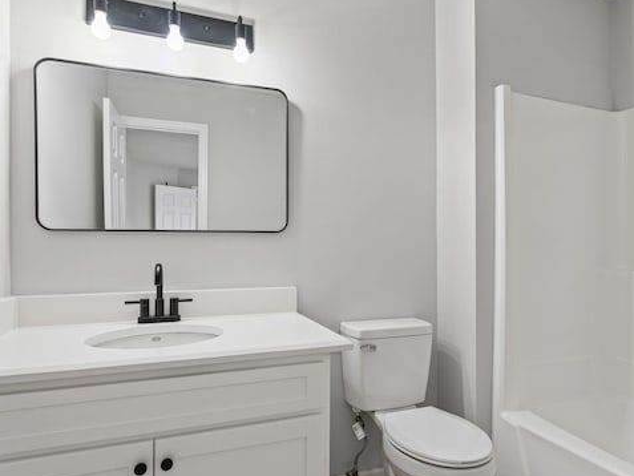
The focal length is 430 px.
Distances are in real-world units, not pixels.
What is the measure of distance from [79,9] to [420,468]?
1.98 metres

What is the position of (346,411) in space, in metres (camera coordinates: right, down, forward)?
(0.13, 0.79, 1.89)

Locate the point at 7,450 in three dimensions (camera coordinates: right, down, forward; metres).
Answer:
(-0.70, 0.48, 0.97)

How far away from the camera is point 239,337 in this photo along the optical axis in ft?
4.35

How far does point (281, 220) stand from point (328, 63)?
73 centimetres

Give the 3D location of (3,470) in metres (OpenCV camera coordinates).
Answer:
(-0.71, 0.52, 0.96)

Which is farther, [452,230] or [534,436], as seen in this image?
[452,230]

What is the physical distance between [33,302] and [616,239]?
8.40ft

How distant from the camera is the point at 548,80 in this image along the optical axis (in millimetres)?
2031

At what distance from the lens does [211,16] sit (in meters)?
1.76

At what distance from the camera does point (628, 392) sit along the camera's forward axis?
195 centimetres

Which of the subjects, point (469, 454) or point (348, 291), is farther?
point (348, 291)

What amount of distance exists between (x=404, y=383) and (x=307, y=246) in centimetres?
72

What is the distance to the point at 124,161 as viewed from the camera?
1.63 meters

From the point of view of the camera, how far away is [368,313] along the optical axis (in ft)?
6.40

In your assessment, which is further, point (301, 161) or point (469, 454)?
point (301, 161)

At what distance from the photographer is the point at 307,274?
1.86 meters

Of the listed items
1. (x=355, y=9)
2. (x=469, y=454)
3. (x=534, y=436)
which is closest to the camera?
(x=469, y=454)

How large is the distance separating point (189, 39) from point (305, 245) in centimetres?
93

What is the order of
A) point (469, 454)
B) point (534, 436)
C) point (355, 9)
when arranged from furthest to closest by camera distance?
1. point (355, 9)
2. point (534, 436)
3. point (469, 454)

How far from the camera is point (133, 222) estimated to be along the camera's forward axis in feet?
5.33

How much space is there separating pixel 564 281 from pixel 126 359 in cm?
188

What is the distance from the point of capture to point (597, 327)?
2.03 m
